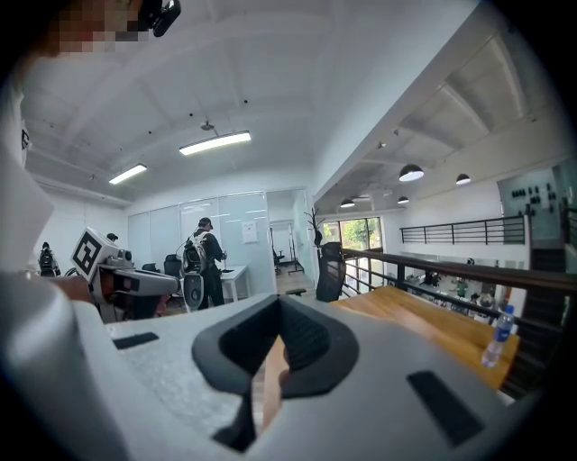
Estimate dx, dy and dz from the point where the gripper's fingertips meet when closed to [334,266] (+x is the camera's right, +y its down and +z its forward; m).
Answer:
(0.507, 0.282, 1.106)

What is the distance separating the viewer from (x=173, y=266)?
2.69m

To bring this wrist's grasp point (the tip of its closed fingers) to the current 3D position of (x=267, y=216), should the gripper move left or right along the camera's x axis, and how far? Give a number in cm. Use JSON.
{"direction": "left", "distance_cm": 31.7}

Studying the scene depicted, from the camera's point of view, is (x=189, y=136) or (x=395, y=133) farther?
(x=395, y=133)

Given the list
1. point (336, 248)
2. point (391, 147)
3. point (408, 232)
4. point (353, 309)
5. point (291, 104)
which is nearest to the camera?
point (353, 309)

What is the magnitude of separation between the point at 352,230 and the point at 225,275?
682.7 cm

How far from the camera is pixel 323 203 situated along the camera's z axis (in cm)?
582.8

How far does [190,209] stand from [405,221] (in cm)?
961.3

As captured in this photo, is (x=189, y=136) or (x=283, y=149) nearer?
(x=189, y=136)

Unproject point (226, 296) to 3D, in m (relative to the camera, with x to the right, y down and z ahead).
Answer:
(-1.254, 1.510, 2.813)

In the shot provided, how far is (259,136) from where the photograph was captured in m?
2.69

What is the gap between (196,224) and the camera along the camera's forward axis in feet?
9.56

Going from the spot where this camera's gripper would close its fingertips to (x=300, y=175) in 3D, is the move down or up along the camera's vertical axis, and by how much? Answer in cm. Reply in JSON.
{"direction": "up", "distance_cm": 137.5}

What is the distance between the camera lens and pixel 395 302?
0.69 m

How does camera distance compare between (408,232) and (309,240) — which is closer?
(309,240)

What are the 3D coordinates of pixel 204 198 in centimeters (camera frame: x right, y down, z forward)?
(-183.8, -76.5, 294.0)

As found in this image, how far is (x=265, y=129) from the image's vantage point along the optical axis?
2.50 metres

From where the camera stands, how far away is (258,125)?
236.6 centimetres

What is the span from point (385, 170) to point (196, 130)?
6.29m

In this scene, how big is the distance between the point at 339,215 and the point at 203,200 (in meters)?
5.40

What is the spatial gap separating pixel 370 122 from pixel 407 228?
779.4cm

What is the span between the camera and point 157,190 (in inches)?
113.23

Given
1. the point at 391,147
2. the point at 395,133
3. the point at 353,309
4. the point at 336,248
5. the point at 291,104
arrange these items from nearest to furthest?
the point at 353,309
the point at 336,248
the point at 291,104
the point at 395,133
the point at 391,147

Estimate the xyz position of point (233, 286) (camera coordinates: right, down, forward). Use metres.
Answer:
(-0.766, 0.886, 1.993)

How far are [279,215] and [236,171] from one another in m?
2.83

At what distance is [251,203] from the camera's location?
3020mm

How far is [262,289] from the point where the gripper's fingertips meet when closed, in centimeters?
313.0
